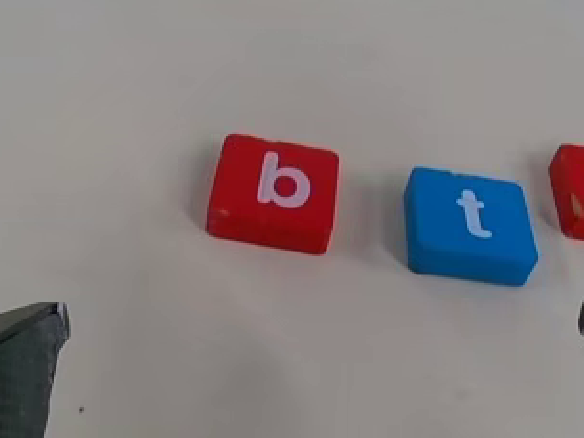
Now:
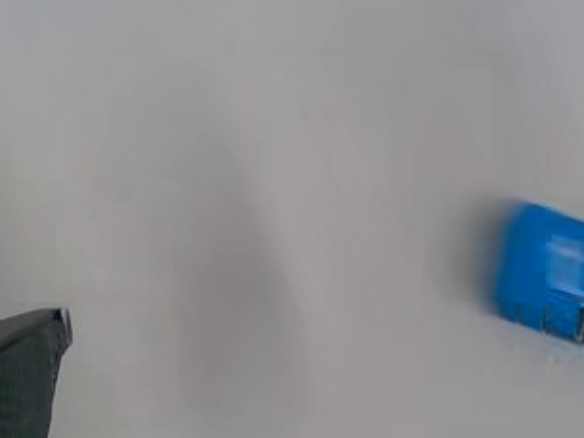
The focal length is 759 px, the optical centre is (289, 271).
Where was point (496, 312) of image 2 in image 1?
[408, 262]
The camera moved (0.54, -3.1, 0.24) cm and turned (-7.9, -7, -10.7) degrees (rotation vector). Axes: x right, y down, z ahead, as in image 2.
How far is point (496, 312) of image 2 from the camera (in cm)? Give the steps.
Match in image 1: (408, 262)
Lens distortion: small
With the camera's turn undone = (408, 262) rotated by (7.9, 7, 10.7) degrees = (516, 187)
Shift in y = 187 - 312 = -125 px
Pixels from centre = 187 - 271 = -84 px
Depth = (focal length · move down - pixels from centre · move ahead) / shift = (759 · (-3.1) - (-84) · 0.24) / (-125) = (-2352.9 - (-20.16)) / (-125) = -2332.74 / (-125) = 18.7 cm
